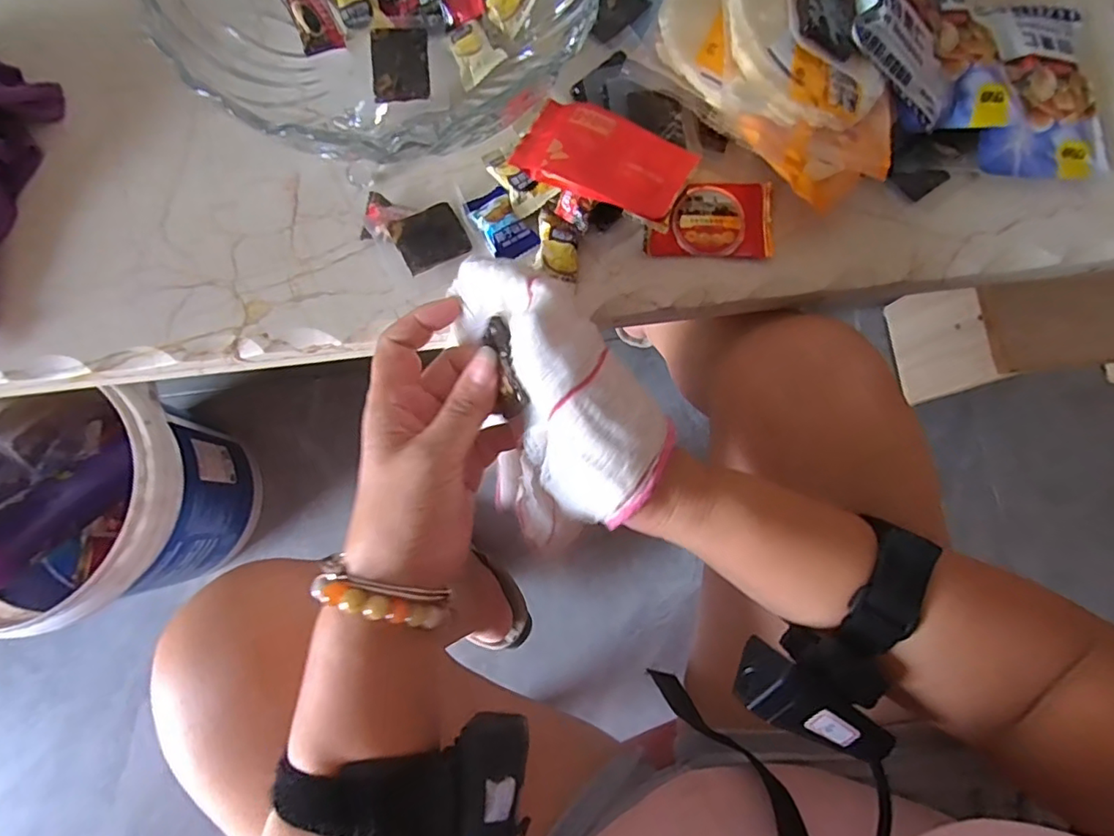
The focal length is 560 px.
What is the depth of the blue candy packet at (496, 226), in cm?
34.2
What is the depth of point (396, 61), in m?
0.322
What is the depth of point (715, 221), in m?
0.346
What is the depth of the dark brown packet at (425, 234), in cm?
34.0
